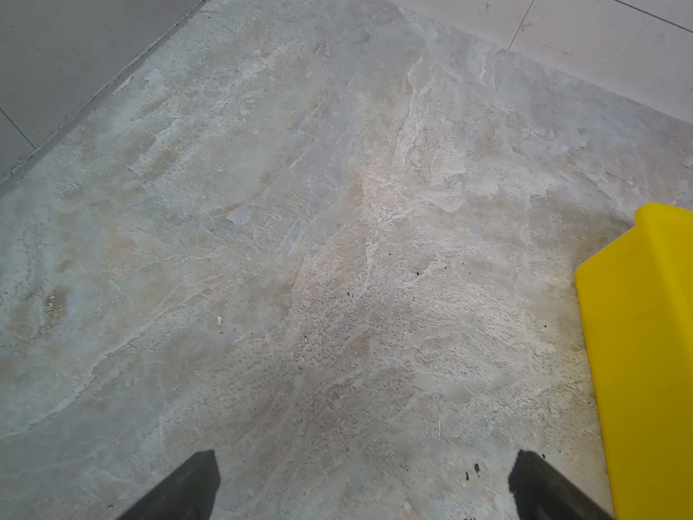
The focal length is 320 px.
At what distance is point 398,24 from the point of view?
40.2 centimetres

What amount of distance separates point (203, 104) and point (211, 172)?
7.3 cm

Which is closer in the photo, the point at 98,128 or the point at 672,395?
the point at 672,395

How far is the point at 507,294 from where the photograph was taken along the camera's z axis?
0.779 feet

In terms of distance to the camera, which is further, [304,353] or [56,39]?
[56,39]

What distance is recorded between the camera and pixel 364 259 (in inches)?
9.31

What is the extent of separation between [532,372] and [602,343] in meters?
0.055

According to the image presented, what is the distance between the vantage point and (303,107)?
0.306m

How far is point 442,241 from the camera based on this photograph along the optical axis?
25.3 centimetres

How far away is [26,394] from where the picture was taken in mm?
175

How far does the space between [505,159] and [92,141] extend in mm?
355

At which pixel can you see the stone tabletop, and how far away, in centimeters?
(271,230), 23.9 centimeters

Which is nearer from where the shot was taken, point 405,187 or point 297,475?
point 297,475

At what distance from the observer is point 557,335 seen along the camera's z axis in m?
0.226

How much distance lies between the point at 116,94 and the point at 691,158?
62.0 centimetres

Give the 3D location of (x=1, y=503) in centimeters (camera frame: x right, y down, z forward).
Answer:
(-16.0, 10.6, 15.3)

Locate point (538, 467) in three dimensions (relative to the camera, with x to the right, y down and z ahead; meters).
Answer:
(0.055, 0.055, 0.083)

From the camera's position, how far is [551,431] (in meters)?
0.193
